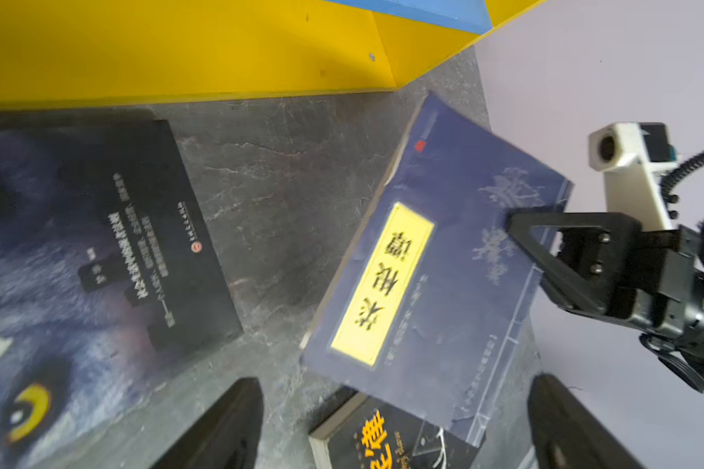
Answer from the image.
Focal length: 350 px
Q1. From the camera's view, is it untrue that the black wolf-cover book at (59,289) is not to the left of the navy book at (425,304)?
[A] no
[B] yes
A1. [B]

Q2. Measuring how far the navy book at (425,304) is from the black wolf-cover book at (59,289), with the tape's end hooked on the black wolf-cover book at (59,289), which way does the tape run across the photo: left or right?
[A] left
[B] right
A2. [B]

